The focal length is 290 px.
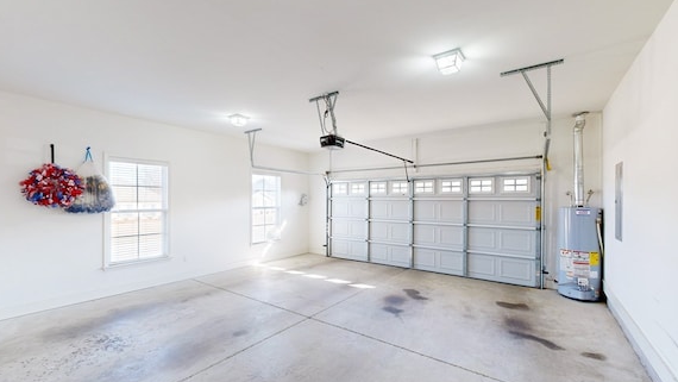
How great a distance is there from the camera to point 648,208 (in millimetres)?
2467

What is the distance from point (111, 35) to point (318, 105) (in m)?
2.33

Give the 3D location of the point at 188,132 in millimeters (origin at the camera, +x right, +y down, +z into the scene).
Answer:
(-2847, -1096, 5710)

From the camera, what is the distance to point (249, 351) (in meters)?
2.89

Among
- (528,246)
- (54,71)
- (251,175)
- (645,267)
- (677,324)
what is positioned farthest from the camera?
(251,175)

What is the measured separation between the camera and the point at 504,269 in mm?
5259

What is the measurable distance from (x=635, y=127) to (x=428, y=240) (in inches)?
152

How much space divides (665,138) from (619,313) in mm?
2348

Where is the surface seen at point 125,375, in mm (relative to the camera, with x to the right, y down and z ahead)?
(-1826, 1586, 2525)

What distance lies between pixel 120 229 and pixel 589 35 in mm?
6409

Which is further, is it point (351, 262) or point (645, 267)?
point (351, 262)

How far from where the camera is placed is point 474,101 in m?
4.08

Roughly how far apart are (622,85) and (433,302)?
11.5 feet

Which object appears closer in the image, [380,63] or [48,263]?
[380,63]

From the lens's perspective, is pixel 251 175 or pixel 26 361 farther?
pixel 251 175

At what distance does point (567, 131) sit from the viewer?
480cm

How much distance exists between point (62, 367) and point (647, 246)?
5.33m

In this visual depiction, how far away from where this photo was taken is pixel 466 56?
280 centimetres

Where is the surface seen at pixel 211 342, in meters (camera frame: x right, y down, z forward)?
(-1.35, 1.60, 3.10)

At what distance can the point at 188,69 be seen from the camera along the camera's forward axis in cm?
315

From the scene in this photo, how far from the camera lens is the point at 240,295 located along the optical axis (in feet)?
15.1

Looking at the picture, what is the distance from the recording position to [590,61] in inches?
113

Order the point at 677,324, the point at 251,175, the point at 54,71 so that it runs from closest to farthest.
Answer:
the point at 677,324 < the point at 54,71 < the point at 251,175
